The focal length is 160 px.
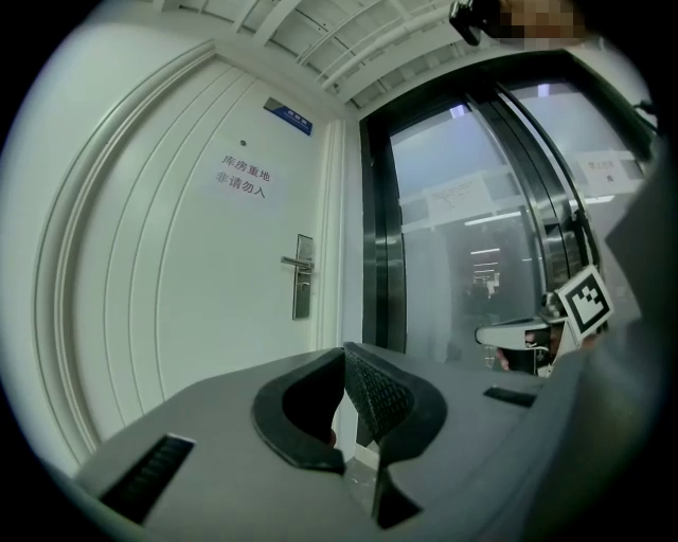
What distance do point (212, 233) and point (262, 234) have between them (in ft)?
0.540

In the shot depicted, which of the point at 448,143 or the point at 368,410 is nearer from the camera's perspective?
the point at 368,410

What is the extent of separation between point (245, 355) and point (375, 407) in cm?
51.6

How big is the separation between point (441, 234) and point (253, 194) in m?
0.867

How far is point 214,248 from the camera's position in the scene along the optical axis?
402 millimetres

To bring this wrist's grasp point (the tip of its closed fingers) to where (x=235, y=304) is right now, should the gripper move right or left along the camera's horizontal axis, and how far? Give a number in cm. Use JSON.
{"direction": "left", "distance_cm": 33.3}

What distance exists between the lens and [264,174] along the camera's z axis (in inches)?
21.07

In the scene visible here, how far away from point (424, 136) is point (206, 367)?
162.0 centimetres

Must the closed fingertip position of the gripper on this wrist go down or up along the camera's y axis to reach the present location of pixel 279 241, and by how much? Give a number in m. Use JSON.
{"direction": "up", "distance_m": 0.155}

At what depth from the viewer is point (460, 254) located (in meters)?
0.663

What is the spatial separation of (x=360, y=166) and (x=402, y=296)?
90.8 centimetres

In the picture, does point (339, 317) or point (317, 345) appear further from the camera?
point (339, 317)

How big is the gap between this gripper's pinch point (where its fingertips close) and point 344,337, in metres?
0.646

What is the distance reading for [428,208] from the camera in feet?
2.604

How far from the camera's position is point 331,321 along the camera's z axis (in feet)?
2.093

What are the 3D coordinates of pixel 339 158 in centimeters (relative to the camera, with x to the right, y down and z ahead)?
(-1.3, -64.2, 81.2)

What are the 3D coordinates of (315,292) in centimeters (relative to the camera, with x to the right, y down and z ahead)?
(-10.8, 9.5, 63.5)

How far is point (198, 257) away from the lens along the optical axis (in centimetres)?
36.6

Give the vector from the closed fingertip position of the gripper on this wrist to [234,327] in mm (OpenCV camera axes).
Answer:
(-334, 125, 307)

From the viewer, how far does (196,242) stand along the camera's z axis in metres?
0.364

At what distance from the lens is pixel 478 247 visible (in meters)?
0.608

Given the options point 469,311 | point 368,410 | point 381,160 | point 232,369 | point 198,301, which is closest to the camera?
point 368,410

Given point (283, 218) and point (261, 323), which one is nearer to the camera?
point (261, 323)

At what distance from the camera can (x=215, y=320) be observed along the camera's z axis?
14.99 inches

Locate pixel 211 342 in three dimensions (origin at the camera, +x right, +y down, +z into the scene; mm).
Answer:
(-375, 211, 360)

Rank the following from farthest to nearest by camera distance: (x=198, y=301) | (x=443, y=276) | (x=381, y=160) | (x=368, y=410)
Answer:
1. (x=381, y=160)
2. (x=443, y=276)
3. (x=198, y=301)
4. (x=368, y=410)

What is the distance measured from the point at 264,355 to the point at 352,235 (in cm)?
67.1
